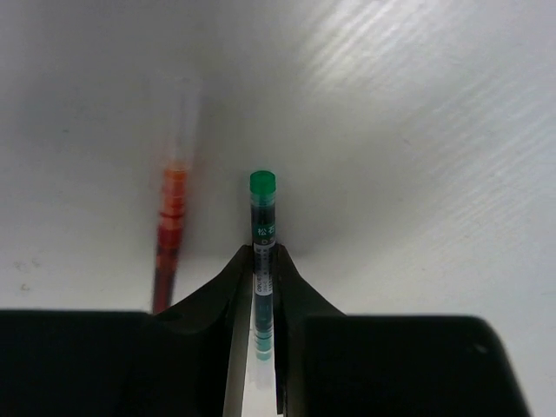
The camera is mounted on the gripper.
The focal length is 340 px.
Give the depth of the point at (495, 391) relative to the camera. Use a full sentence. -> The point at (495, 391) lies at roughly 3.0 cm from the camera.
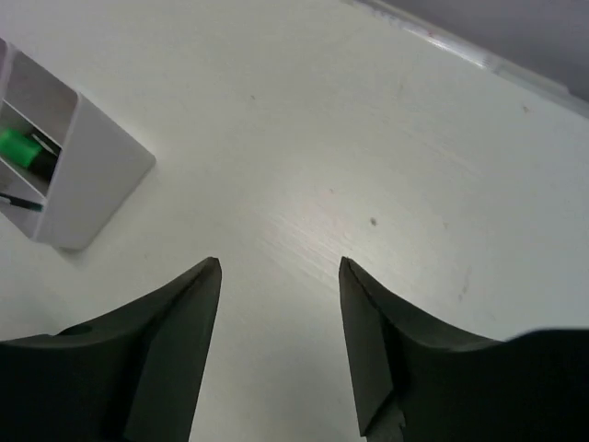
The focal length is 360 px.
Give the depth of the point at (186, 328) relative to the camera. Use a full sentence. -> The point at (186, 328) lies at roughly 10.5 cm from the camera.
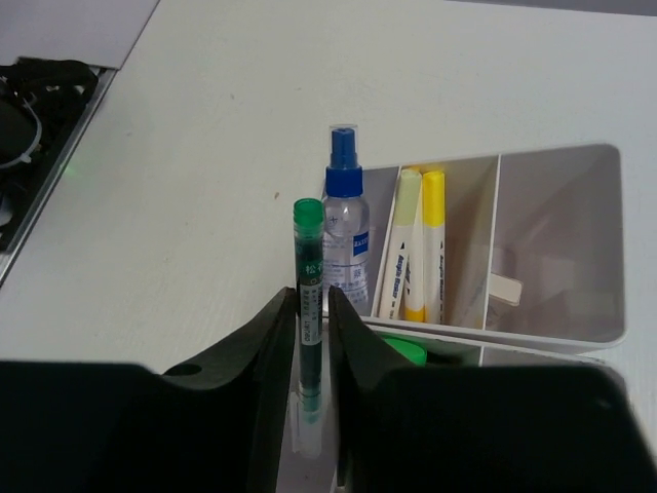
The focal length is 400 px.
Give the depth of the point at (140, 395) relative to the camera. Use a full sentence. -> The point at (140, 395) lies at roughly 3.4 cm from the camera.
